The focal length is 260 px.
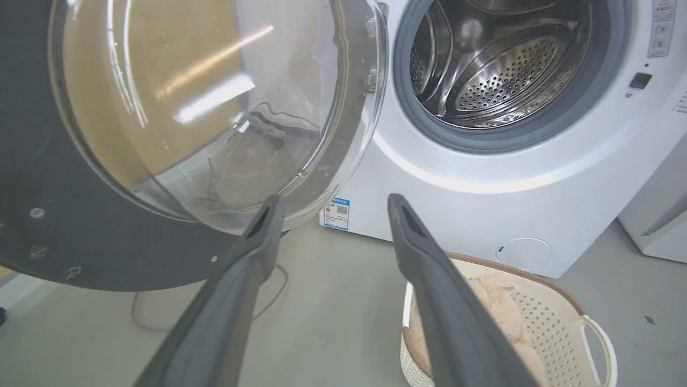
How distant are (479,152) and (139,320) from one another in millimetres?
772

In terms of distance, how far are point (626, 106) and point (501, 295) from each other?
36.8 cm

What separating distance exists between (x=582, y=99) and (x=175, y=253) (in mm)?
611

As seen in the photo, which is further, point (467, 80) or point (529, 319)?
point (467, 80)

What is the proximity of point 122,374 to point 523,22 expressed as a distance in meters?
1.162

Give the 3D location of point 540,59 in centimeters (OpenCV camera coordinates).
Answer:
(52.4, -32.9, 65.6)

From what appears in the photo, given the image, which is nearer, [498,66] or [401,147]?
[401,147]

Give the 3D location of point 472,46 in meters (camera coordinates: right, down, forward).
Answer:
(0.364, -0.383, 0.702)

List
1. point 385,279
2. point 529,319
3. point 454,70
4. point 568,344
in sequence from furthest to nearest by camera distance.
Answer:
point 454,70 > point 385,279 > point 529,319 > point 568,344

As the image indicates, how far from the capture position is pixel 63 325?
1.672ft

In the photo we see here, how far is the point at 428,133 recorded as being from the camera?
1.646 ft

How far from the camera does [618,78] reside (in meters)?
0.367

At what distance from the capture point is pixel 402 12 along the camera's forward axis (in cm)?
40.4

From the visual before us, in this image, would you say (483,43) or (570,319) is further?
(483,43)

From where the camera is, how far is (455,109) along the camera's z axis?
0.810m

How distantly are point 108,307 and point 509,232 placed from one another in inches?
35.07

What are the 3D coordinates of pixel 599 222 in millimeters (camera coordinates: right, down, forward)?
(508, 71, 484)

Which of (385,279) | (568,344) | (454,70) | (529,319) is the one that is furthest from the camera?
(454,70)

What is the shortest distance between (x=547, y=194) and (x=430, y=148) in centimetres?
23.5

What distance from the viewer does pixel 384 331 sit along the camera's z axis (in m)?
0.525

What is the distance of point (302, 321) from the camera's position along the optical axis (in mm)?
540

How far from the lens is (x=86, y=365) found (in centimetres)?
45.5

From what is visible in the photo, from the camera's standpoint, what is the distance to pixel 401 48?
16.96 inches
